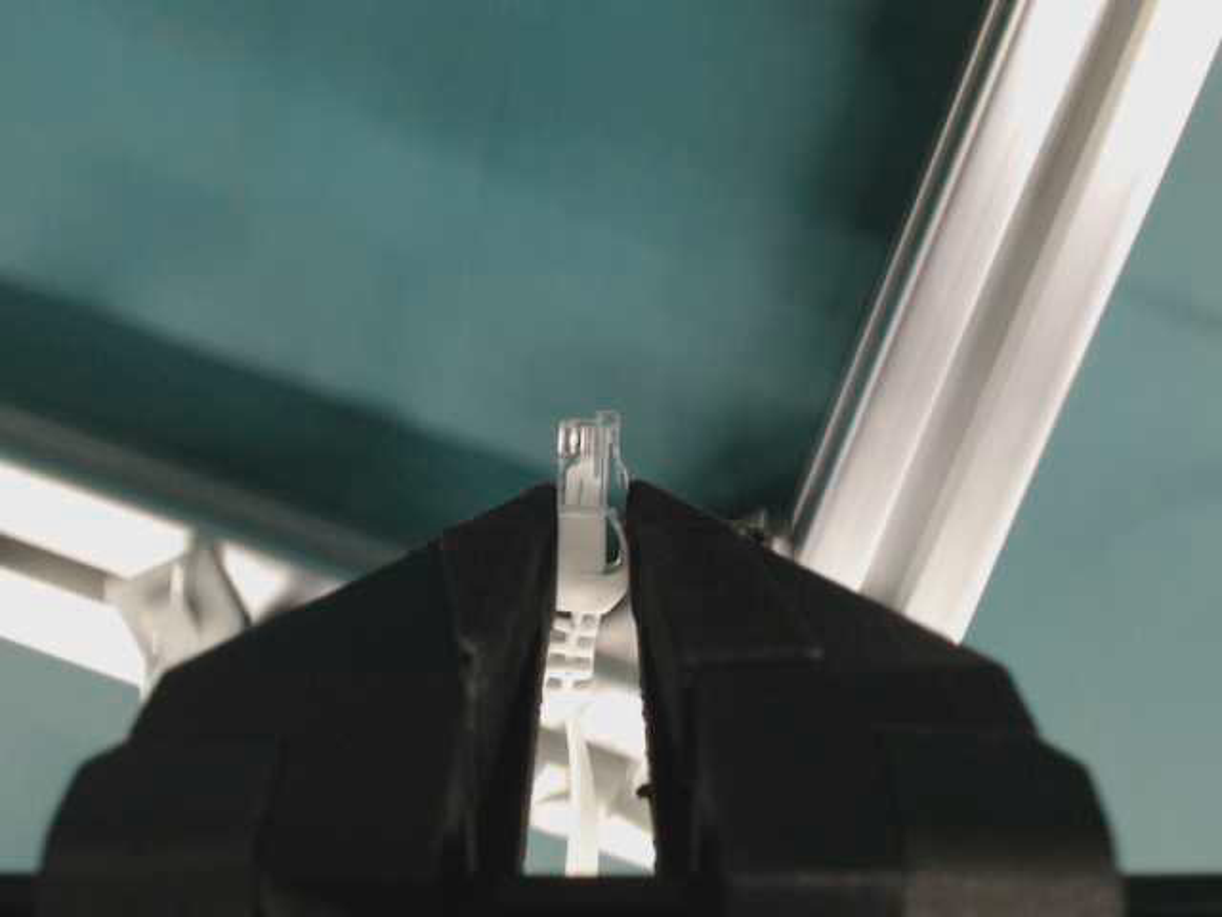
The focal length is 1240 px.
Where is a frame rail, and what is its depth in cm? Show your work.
Position in the image: (1012, 325)
Opposite edges: (916, 248), (1096, 326)
Apparent size = √((1096 - 916)² + (326 - 248)²) = 196 px
Real size ≈ 3.0 cm
Distance = focal length · real size / apparent size = 1240 · 3.0 / 196 = 19.0 cm
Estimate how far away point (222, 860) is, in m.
0.07
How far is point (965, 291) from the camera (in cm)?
19.6
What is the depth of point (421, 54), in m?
0.22
